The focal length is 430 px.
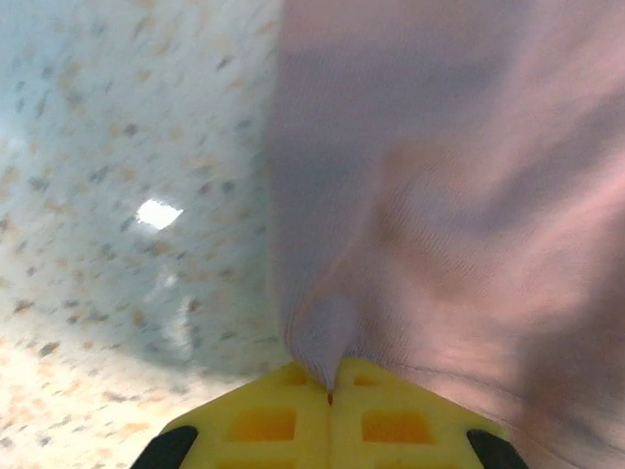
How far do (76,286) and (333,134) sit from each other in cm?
6.1

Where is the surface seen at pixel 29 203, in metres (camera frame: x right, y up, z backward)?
(-0.054, 0.006, -0.083)

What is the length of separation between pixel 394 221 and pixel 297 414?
0.131 ft

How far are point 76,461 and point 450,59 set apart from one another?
0.409ft

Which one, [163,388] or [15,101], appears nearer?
[15,101]

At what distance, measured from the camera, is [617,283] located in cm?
9.0

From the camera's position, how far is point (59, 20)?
0.233ft

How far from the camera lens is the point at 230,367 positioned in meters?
0.096

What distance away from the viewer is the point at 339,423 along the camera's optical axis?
0.214 ft

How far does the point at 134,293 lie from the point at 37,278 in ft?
0.065

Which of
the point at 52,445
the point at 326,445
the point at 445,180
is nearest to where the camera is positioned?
the point at 326,445

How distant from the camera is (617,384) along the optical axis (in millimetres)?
95

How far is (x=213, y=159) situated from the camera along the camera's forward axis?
0.079 metres

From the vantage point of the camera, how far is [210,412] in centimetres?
6.9

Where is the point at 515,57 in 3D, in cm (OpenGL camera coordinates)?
(3.7, 3.2, -7.5)

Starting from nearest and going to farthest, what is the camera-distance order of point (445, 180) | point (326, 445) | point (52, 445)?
point (326, 445), point (445, 180), point (52, 445)

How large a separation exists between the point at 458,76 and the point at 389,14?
17 mm

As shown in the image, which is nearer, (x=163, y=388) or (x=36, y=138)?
(x=36, y=138)

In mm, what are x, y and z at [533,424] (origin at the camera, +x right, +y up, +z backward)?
(54, -46, -103)

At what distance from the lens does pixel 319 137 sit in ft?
0.257

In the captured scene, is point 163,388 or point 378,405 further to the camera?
point 163,388

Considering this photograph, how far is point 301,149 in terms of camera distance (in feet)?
0.258

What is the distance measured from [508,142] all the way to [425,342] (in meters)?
0.045
